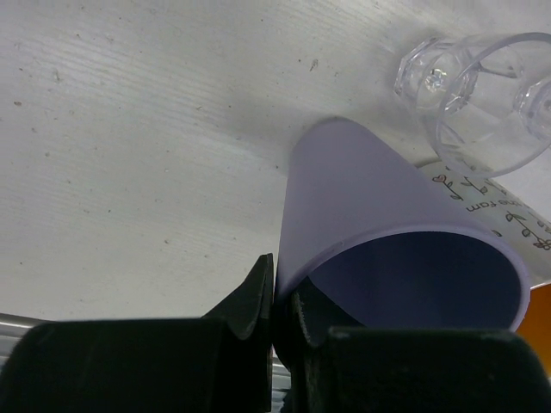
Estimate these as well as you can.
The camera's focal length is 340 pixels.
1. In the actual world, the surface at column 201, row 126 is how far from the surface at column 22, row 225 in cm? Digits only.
14.5
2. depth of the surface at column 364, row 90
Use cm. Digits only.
20.3
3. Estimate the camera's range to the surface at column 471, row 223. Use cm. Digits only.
9.4
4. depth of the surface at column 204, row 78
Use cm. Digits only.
19.0
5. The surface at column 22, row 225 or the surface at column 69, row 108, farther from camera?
surface at column 22, row 225
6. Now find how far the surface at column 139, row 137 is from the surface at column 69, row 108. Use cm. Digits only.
4.0
